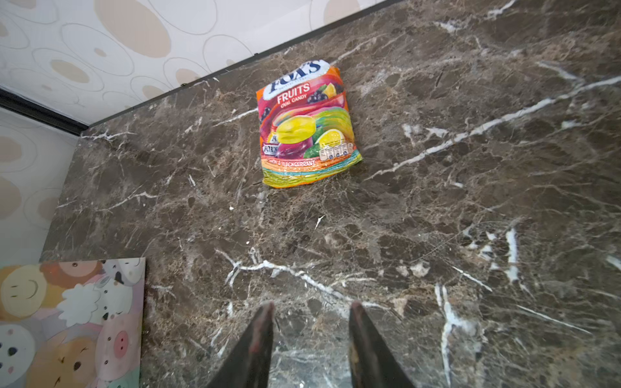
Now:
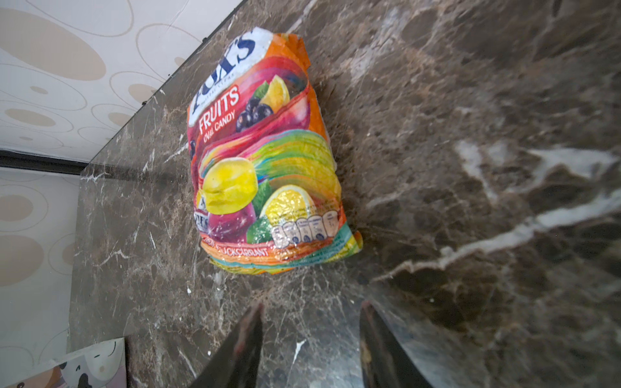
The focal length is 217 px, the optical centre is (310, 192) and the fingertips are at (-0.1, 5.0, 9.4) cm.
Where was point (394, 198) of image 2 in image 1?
[376, 145]
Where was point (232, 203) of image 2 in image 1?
[298, 137]
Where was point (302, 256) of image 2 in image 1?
[333, 164]
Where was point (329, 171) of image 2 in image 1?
[351, 128]
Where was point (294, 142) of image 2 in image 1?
[338, 111]
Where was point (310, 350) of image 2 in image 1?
[326, 219]
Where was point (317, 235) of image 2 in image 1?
[344, 152]
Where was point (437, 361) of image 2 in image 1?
[388, 207]
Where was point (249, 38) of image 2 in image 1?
[317, 63]
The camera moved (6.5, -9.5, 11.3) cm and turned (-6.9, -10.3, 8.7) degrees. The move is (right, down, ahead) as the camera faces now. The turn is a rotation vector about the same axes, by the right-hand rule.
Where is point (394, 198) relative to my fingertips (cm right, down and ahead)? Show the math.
Match in image 1: (376, 145)
Lens distortion: small, but non-square pixels can throw off triangulation
Depth ≈ 10.9 cm
Right of the camera = (x − centre x) × depth / focal length = (394 − 310) × 10.9 / 217 = 4.2 cm
Down from the camera = (y − centre y) × depth / focal length = (198 − 192) × 10.9 / 217 = 0.3 cm
From the fingertips = (right, down, depth) − fingertips = (4.2, 0.3, 10.9) − (-0.1, 5.0, 9.4) = (4.3, -4.7, 1.5) cm
Would the fingertips close on that exact spot? no
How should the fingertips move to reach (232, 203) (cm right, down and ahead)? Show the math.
Match in image 1: (298, 137)
Lens distortion: small
With the camera's turn undone = (298, 137) rotated by (6.9, 10.3, -8.7) degrees = (327, 108)
Shift in x = 327 − 232 = 95 px
Pixels from centre = 327 − 310 = 17 px
Depth = (focal length × move right − pixels from centre × move ahead) / shift = (217 × 6.5 − 17 × 11.3) / 95 = (1410.5 − 192.1) / 95 = 1218.4 / 95 = 12.8 cm
Right of the camera = (x − centre x) × depth / focal length = (232 − 310) × 12.8 / 217 = -4.6 cm
Down from the camera = (y − centre y) × depth / focal length = (203 − 192) × 12.8 / 217 = 0.6 cm
From the fingertips = (right, down, depth) − fingertips = (-4.6, 0.6, 12.8) − (-0.1, 5.0, 9.4) = (-4.5, -4.4, 3.4) cm
Would the fingertips close on that exact spot? no
